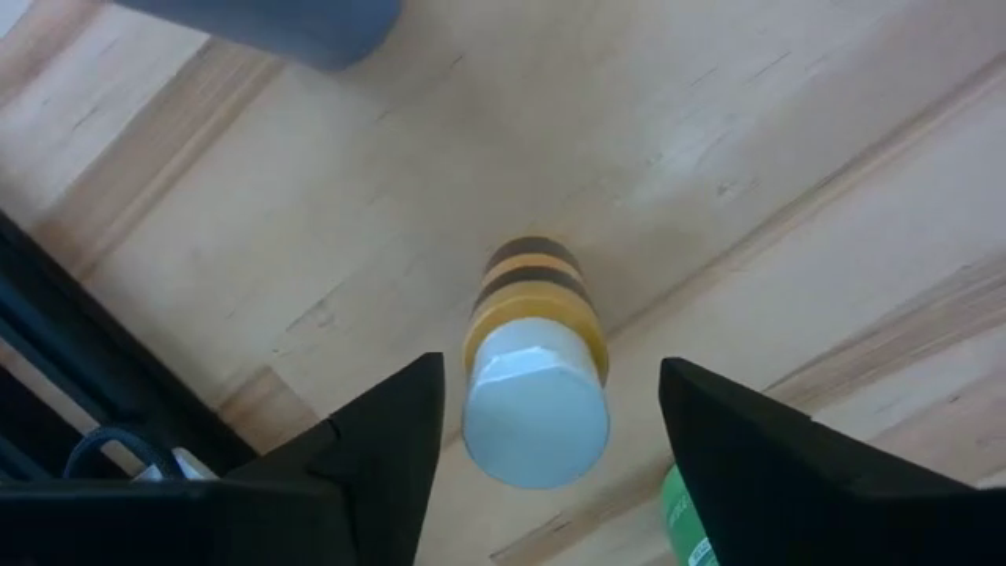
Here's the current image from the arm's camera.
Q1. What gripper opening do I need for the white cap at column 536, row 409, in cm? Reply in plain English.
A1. Edge to edge, the white cap at column 536, row 409 spans 2.5 cm.

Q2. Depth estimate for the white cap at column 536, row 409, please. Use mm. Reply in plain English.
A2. From where the picture was taken, the white cap at column 536, row 409 is about 89 mm away.

